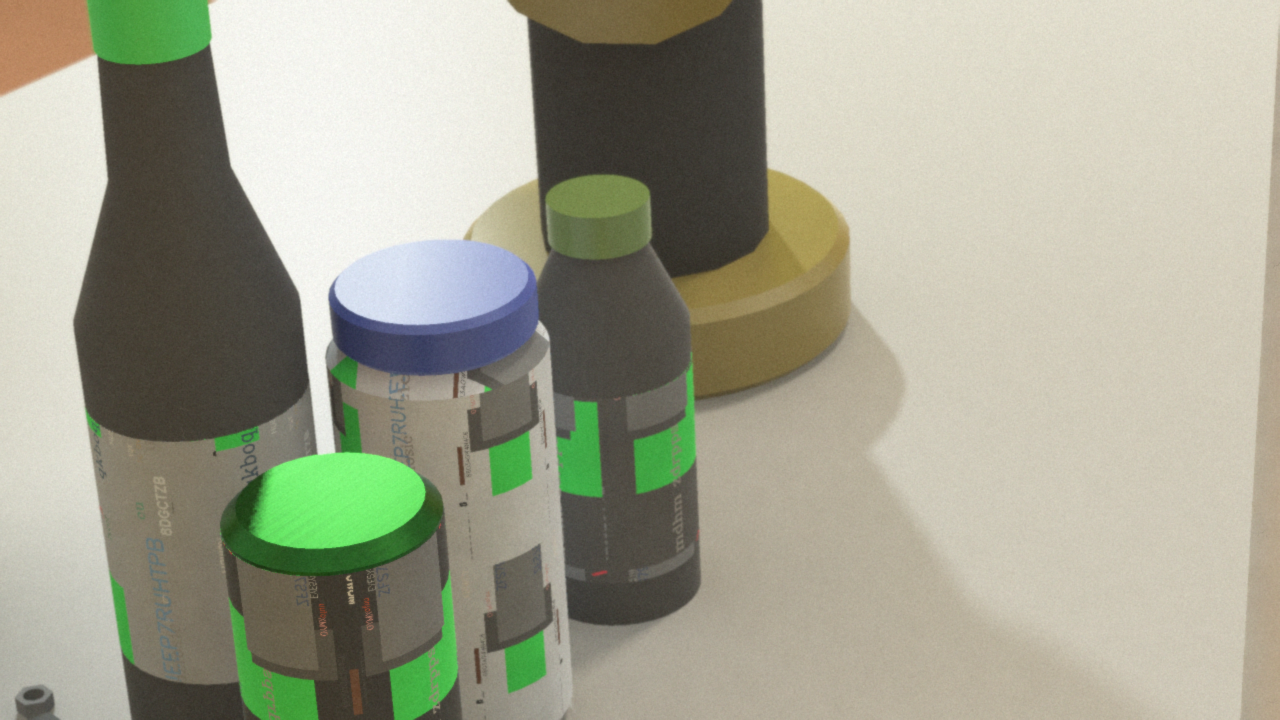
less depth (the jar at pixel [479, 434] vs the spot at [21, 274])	The jar at pixel [479, 434]
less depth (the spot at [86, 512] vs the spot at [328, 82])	The spot at [86, 512]
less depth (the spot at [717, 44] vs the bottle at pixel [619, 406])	The bottle at pixel [619, 406]
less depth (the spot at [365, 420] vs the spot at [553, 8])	The spot at [365, 420]
